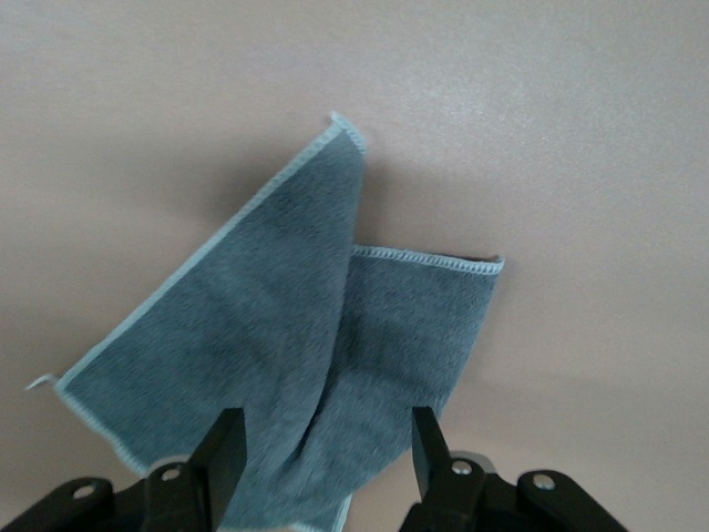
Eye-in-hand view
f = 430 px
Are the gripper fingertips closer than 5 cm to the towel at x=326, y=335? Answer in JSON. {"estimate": false}
